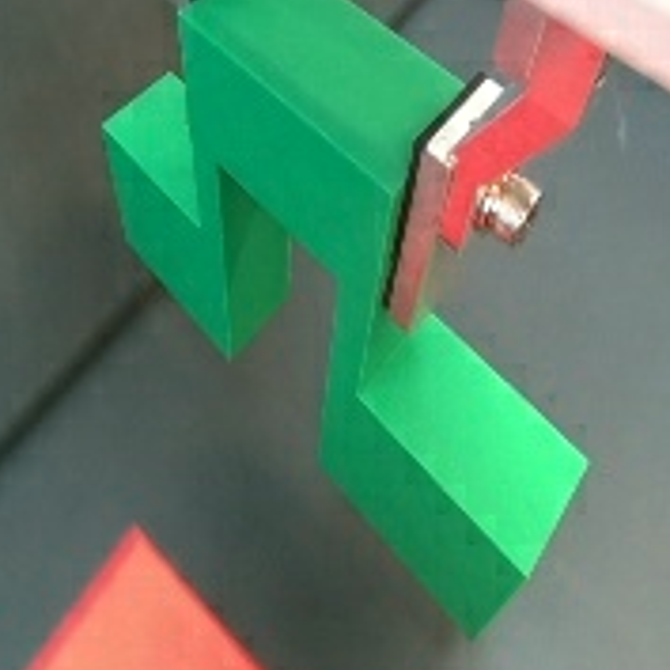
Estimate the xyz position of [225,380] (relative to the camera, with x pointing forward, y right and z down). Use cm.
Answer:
(25.1, -4.7, 1.4)

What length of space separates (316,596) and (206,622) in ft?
0.22

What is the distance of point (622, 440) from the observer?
251 mm

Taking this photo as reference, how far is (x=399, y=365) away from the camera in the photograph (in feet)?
0.57

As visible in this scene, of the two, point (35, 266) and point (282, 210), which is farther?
point (35, 266)

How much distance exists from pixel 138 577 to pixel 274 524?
74 millimetres

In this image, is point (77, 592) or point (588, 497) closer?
point (77, 592)

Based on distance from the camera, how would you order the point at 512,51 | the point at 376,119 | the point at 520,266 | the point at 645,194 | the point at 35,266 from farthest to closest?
the point at 645,194, the point at 520,266, the point at 35,266, the point at 376,119, the point at 512,51

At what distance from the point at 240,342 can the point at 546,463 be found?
11.2 centimetres

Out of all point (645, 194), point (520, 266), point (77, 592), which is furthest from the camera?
point (645, 194)

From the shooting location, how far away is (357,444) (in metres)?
0.18

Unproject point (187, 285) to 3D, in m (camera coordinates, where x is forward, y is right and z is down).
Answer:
(0.220, -0.056, -0.014)

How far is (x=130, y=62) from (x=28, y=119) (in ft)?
0.17

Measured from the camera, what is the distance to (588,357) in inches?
10.57

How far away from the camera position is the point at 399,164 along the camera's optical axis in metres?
0.12

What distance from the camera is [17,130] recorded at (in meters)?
0.22

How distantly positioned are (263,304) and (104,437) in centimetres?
7.9

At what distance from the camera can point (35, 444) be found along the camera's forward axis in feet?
0.76

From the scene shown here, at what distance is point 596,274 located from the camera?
0.29 meters

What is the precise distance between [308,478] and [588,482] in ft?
0.35

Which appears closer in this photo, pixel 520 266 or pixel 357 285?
pixel 357 285

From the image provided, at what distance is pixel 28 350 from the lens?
8.90 inches

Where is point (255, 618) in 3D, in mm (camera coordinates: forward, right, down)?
(208, -28, 75)
